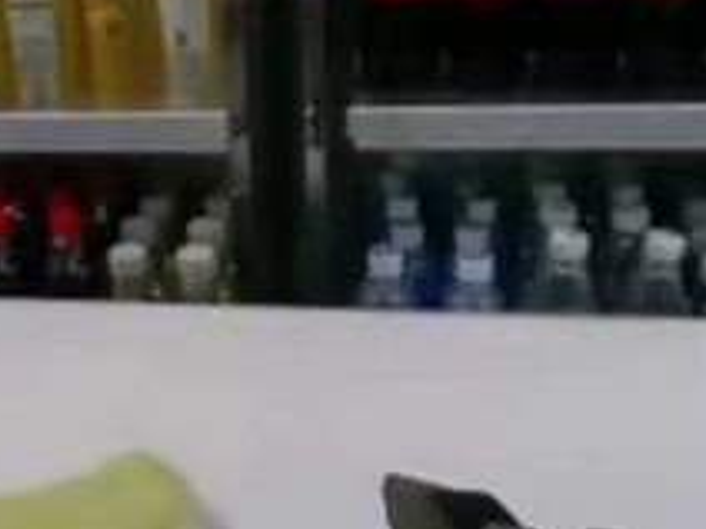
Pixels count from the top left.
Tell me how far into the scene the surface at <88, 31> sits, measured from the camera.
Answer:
Around 100.3 centimeters.
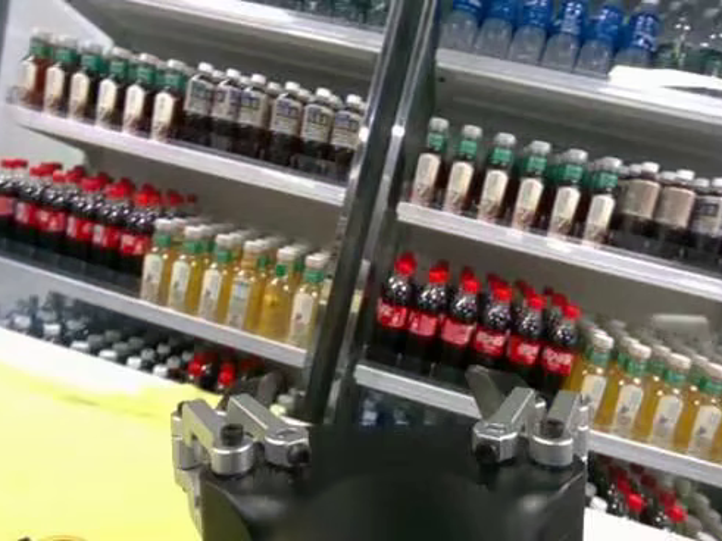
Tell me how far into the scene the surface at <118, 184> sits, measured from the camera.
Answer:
Around 121.0 centimeters.
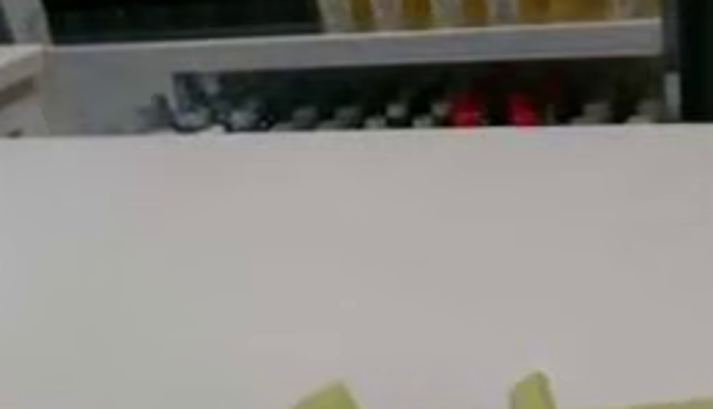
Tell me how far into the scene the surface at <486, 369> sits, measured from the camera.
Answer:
Around 33.9 centimeters.
